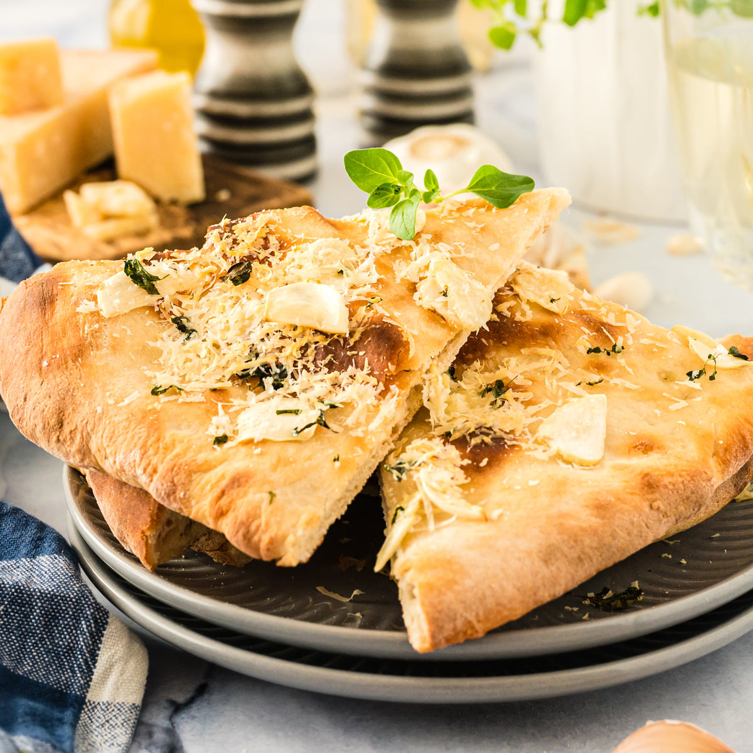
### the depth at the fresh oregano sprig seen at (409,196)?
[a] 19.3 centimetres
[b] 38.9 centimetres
b

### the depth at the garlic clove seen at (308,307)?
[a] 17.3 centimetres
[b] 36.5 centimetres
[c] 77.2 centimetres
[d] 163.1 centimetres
b

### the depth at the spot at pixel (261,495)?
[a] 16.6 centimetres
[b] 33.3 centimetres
b

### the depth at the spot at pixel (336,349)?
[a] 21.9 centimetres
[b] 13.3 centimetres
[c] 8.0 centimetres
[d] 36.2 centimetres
d

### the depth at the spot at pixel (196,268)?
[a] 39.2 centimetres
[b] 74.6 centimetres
a

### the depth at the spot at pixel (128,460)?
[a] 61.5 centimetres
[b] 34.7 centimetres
b

